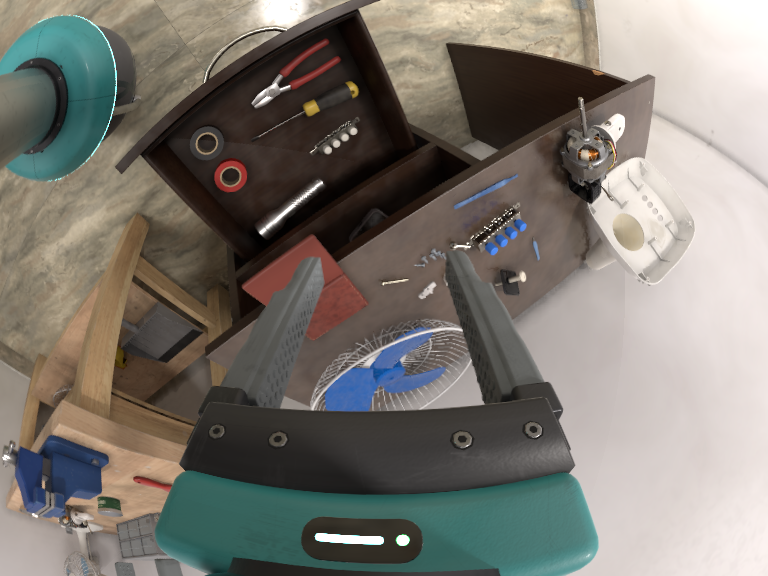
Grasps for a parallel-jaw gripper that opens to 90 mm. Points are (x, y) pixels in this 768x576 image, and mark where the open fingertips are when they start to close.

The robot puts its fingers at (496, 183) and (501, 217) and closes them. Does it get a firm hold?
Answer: No

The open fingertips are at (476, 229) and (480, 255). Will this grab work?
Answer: Yes

